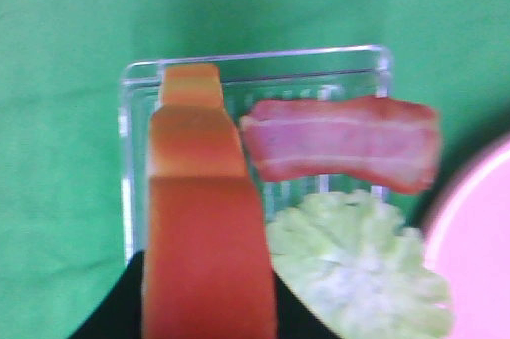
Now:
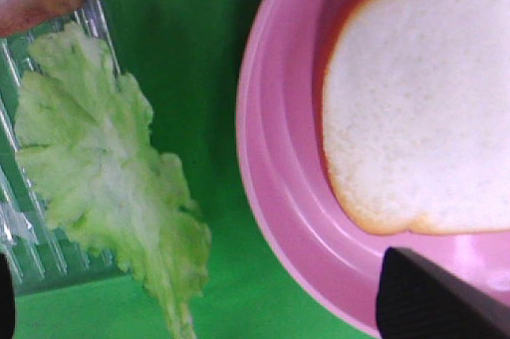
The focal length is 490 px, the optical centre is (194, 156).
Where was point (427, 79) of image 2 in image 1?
out of view
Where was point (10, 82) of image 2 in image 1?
[264, 207]
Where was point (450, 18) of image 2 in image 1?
out of view
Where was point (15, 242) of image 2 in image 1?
hidden
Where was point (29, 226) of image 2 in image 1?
hidden
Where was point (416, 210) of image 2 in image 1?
out of view
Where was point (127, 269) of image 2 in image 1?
out of view
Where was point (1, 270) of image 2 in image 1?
on the gripper
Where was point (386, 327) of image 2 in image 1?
on the gripper
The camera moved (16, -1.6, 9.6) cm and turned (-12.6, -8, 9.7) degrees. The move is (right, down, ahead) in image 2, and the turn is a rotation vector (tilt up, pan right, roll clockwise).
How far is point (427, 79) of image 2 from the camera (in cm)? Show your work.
Match in image 1: out of view, so can't triangulate
Estimated depth ≈ 16.9 cm
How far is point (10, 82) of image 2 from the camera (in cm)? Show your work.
Match in image 1: (264, 207)
Lens distortion: small
Corrected for the turn = (264, 207) rotated by (12.6, 8, -9.7) degrees = (335, 80)
Parallax in x = 335 - 10 = 325 px
Pixels from centre = 335 - 194 = 141 px
Depth = (focal length * move right - pixels from centre * move ahead) / parallax = (490 * 16 - 141 * 9.6) / 325 = (7840 - 1353.6) / 325 = 6486.4 / 325 = 20.0 cm
